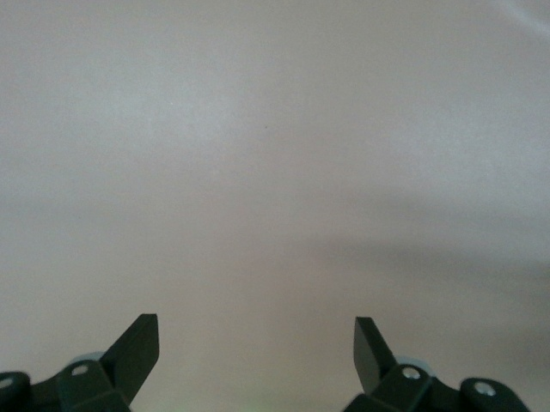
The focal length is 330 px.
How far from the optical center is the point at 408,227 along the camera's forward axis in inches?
23.08

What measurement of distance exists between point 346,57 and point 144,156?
38.1 cm

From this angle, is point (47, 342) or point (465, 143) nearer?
point (465, 143)

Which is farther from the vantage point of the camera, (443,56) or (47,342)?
(47,342)

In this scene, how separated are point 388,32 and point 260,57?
21.1 centimetres

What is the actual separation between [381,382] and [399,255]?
1.711ft

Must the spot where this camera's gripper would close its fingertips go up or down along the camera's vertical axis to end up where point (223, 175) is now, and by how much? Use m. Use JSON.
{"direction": "up", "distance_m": 0.122}

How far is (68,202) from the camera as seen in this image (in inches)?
23.48

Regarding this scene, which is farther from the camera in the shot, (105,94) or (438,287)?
(438,287)

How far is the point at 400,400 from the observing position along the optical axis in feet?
0.304

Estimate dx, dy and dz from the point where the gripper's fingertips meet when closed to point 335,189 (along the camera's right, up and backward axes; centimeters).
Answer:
(11.1, 9.8, -41.5)

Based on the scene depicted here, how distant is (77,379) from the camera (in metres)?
0.100

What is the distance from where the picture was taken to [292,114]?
0.562m

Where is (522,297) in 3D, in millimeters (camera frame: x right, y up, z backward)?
(444, -160, -600)

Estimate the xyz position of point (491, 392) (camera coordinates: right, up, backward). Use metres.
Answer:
(0.061, -0.052, -0.094)

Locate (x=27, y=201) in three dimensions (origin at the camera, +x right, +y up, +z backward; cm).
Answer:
(-45.4, 1.5, -59.8)

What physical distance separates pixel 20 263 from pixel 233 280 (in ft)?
1.317

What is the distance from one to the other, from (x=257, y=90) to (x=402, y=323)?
0.492m

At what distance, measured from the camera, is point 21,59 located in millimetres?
559

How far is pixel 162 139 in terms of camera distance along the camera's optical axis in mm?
574

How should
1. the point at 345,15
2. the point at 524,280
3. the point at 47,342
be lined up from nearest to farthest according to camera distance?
the point at 345,15, the point at 524,280, the point at 47,342

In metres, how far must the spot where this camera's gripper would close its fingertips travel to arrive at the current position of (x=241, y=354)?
0.519

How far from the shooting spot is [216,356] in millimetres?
636

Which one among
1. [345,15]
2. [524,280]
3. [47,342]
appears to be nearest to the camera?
[345,15]

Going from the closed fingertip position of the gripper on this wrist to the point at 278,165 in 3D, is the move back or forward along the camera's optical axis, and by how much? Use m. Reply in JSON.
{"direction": "forward", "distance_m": 0.412}

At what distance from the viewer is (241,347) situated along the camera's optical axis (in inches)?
24.86

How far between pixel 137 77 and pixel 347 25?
1.182ft
